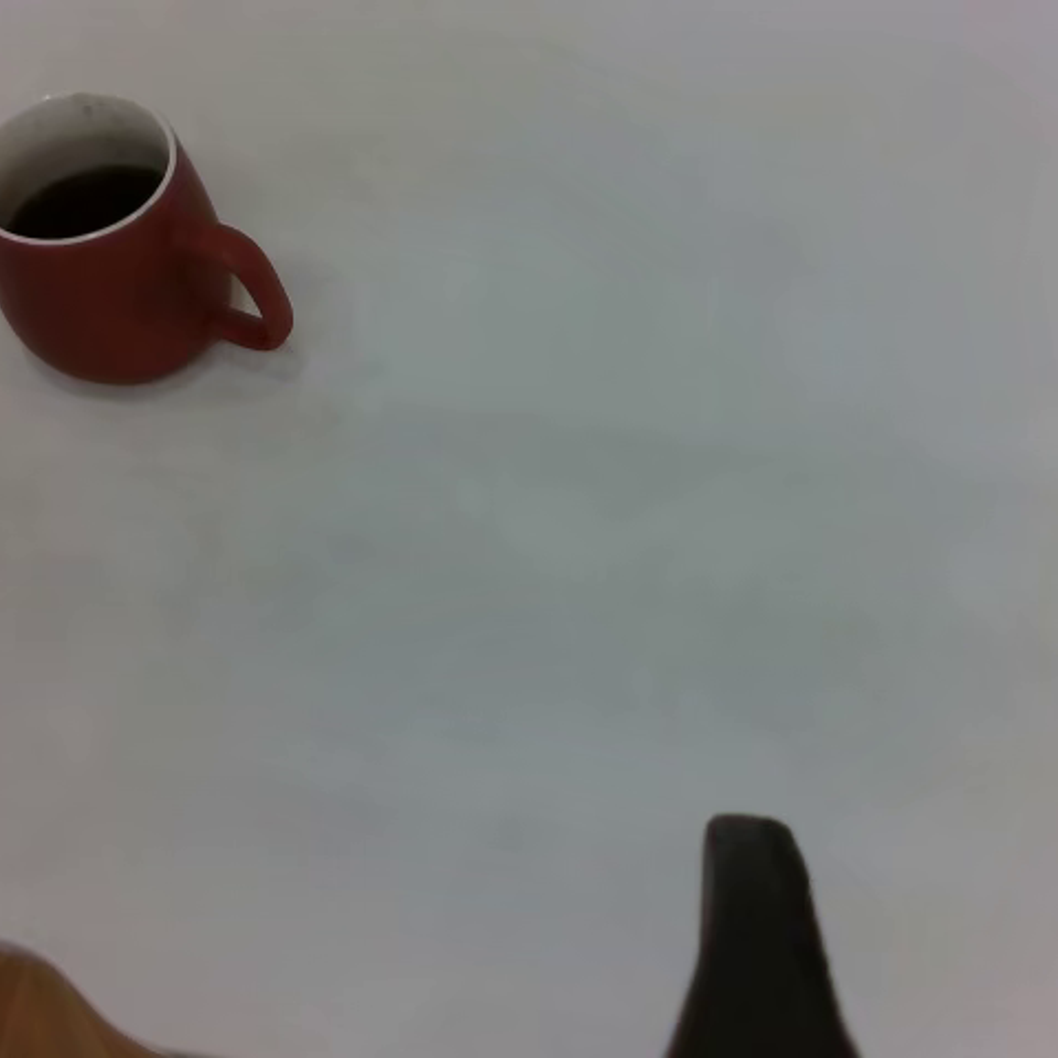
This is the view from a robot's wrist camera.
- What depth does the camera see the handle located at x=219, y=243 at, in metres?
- 0.519m from the camera.
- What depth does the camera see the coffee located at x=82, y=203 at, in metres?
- 0.553m from the camera.
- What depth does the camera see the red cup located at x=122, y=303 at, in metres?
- 0.519m from the camera.
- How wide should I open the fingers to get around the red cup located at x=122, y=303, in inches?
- About 3.7in.
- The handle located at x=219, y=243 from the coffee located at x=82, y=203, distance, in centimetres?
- Best guess: 7.5cm.
